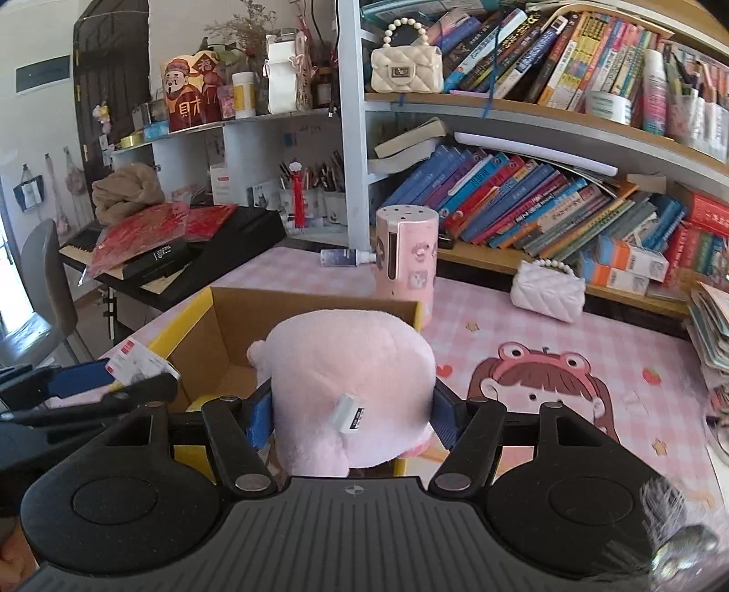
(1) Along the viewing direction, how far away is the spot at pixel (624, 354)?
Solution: ~390 mm
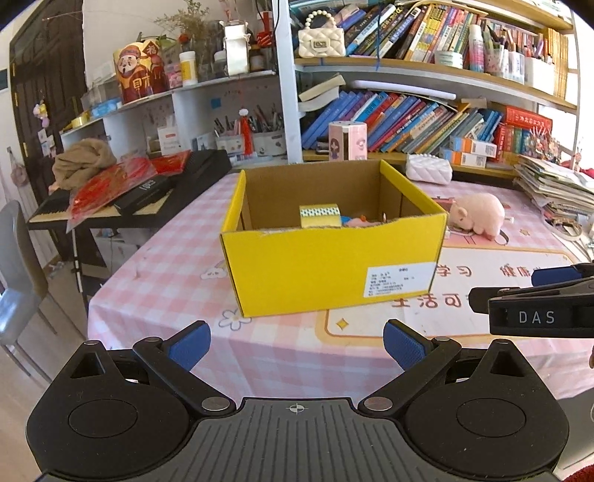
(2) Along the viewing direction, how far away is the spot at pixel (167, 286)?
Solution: ~376 mm
